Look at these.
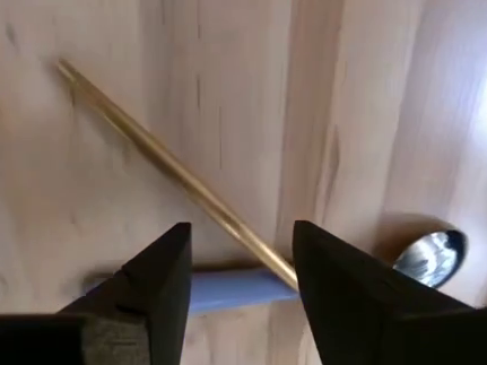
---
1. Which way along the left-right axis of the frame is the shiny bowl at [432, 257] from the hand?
right
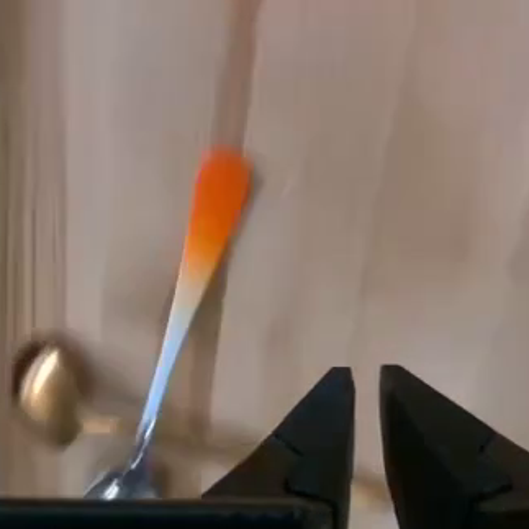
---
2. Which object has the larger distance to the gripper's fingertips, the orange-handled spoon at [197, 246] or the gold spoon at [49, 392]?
gold spoon
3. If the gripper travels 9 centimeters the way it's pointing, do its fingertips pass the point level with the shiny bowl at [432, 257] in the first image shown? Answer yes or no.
Yes.
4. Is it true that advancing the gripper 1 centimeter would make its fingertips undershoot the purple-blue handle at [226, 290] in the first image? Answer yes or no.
Yes.
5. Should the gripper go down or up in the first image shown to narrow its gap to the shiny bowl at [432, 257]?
down
